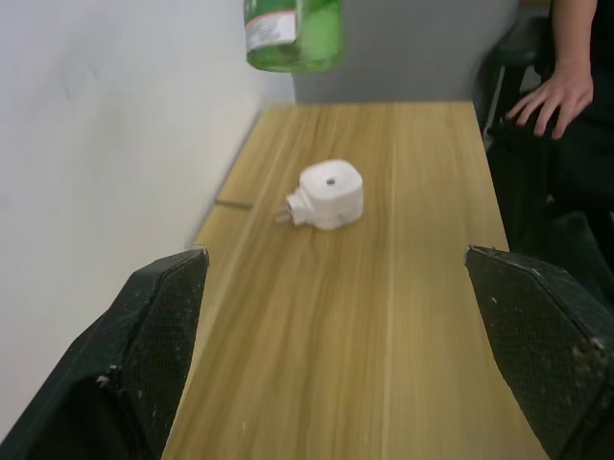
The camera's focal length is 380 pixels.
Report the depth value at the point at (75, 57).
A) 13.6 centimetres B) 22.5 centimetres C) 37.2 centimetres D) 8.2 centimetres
B)
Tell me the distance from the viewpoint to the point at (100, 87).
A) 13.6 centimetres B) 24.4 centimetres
B)
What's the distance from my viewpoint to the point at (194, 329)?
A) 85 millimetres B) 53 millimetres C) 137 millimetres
A)
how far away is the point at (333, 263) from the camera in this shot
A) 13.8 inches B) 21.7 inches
A)
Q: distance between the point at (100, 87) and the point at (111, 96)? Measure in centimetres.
1.0 centimetres
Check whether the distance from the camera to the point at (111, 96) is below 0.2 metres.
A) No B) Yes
A)
